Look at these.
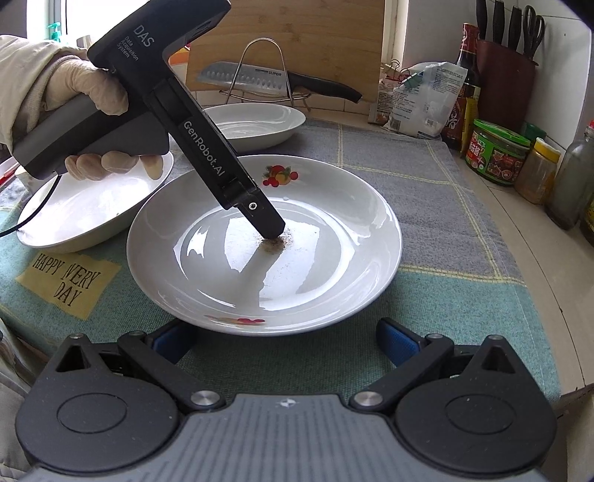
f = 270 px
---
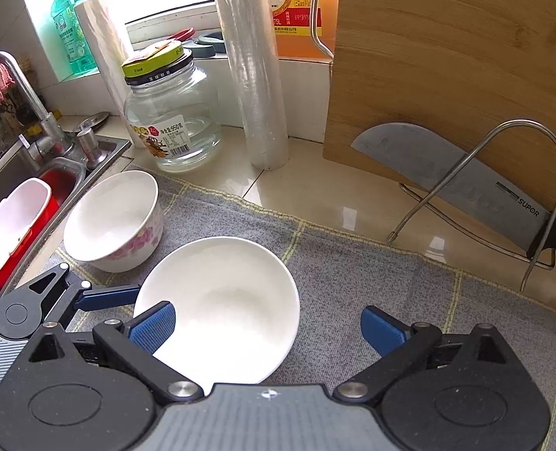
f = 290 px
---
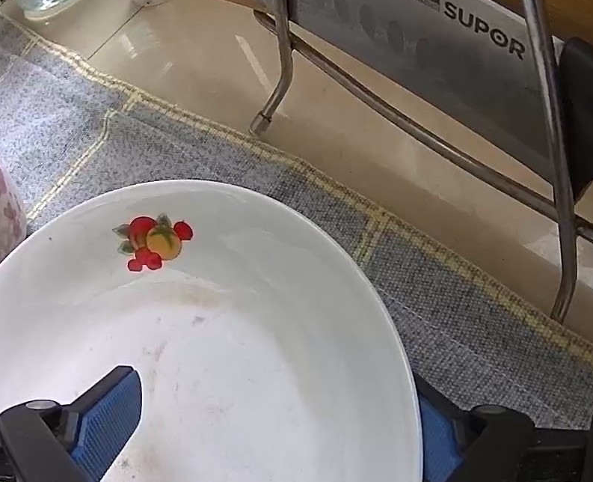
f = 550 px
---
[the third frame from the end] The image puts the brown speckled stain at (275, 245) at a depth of 193 mm.
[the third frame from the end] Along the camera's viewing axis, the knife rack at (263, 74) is 395 mm out.
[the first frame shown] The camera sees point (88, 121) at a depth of 132 mm.
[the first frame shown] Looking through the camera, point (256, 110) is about 396 mm away.
